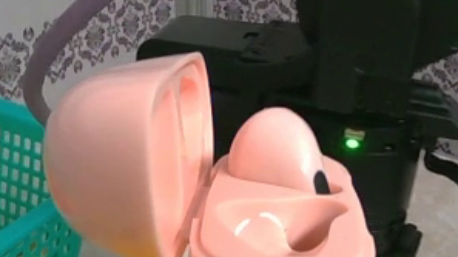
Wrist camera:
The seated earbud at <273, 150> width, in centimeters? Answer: I'd say 1.2 cm.
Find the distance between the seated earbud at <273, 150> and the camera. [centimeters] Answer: The camera is 8.3 cm from the seated earbud at <273, 150>.
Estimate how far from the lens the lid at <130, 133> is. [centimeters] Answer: 6.1 cm, roughly.
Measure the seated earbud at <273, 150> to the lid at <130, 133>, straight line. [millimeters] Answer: Roughly 27 mm in a straight line.
